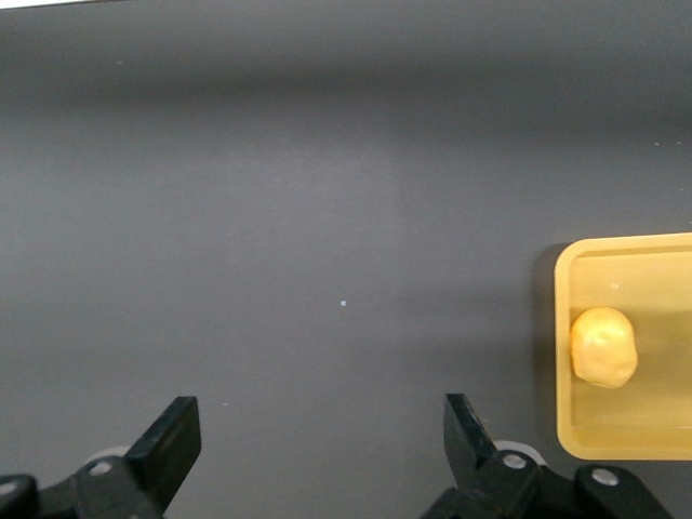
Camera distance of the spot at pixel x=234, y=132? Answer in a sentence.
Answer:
The spot at pixel x=234, y=132 appears at a camera distance of 20.7 in.
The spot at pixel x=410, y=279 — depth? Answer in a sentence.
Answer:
As far as I can tell, the spot at pixel x=410, y=279 is 20.5 in from the camera.
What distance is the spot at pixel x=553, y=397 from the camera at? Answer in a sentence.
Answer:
The spot at pixel x=553, y=397 sits 20.3 in from the camera.
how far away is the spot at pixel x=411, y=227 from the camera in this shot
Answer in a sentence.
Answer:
The spot at pixel x=411, y=227 sits 20.2 in from the camera.
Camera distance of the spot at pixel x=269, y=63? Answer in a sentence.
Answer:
In camera coordinates, the spot at pixel x=269, y=63 has a depth of 20.1 in.
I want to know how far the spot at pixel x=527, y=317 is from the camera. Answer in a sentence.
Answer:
The distance between the camera and the spot at pixel x=527, y=317 comes out to 20.0 in.
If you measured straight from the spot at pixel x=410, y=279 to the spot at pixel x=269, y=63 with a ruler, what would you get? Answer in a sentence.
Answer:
Measured in 3D, the distance from the spot at pixel x=410, y=279 to the spot at pixel x=269, y=63 is 12.5 in.
